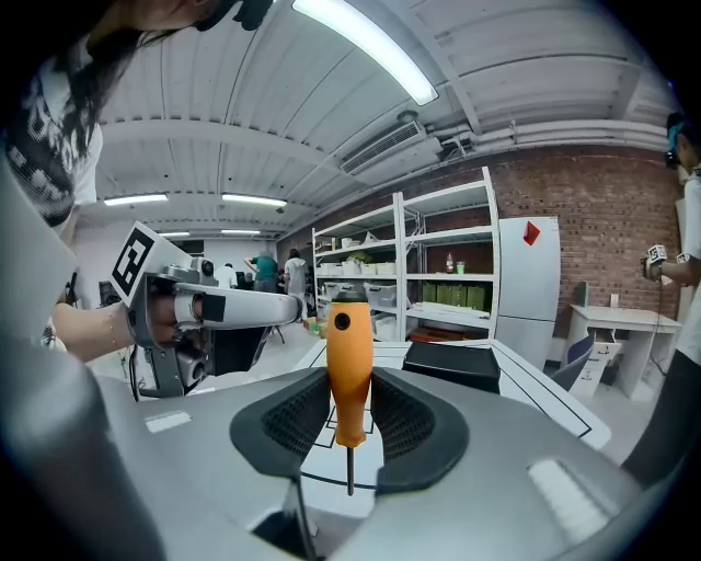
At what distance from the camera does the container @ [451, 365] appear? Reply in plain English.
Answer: From the viewpoint of this photo, the container @ [451, 365] is 0.37 metres away.
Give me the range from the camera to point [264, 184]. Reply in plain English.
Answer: Looking through the camera, point [264, 184] is about 2.87 metres away.
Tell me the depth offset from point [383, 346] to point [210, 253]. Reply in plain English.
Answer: Measured from the camera, point [210, 253] sits behind point [383, 346] by 4.21 metres.
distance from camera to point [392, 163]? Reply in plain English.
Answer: Looking through the camera, point [392, 163] is about 2.01 metres away.
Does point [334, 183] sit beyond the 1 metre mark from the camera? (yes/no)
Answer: Yes.
